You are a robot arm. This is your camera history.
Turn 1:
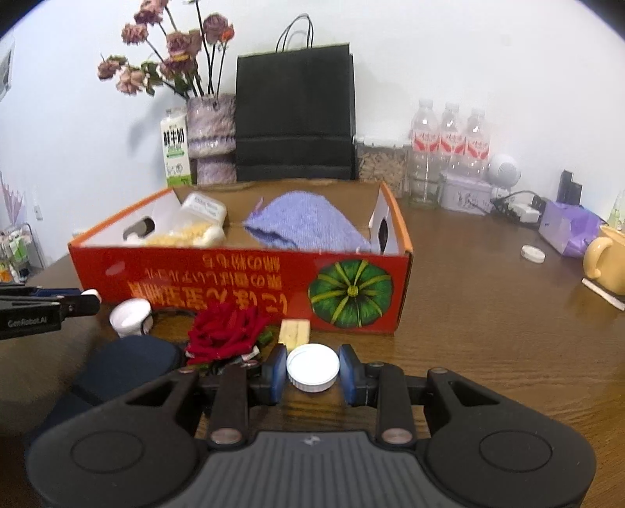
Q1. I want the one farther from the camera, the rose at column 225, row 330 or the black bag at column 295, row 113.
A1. black bag

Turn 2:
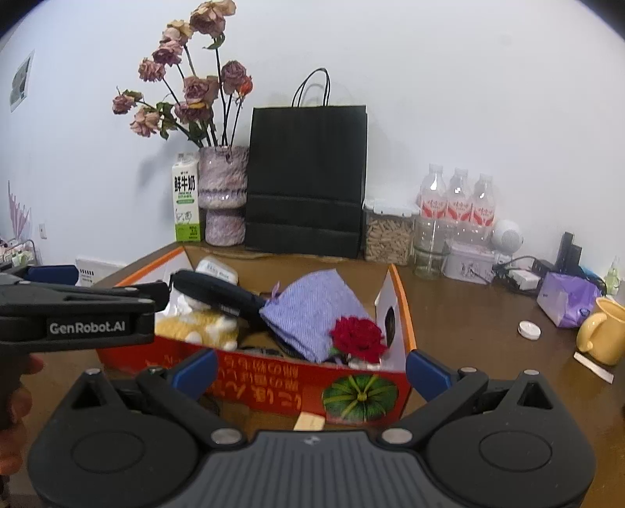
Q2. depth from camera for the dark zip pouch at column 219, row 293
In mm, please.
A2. 278

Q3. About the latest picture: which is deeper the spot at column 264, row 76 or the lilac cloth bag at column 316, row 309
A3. spot at column 264, row 76

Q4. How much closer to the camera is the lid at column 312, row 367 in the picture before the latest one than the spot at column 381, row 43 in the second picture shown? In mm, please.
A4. 386

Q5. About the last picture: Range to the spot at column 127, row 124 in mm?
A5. 746

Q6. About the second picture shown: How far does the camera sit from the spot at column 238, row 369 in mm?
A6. 223

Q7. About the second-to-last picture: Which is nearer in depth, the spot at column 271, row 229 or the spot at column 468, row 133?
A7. spot at column 271, row 229

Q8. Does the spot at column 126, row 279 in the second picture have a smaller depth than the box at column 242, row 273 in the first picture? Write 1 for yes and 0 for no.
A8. 0

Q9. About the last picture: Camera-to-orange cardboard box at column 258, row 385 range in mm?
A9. 228

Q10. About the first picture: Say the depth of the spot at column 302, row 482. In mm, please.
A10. 43

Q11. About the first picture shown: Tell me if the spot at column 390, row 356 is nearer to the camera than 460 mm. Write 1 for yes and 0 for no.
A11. 1

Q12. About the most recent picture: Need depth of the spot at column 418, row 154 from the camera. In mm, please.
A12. 614

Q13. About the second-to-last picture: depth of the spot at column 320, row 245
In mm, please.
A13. 269

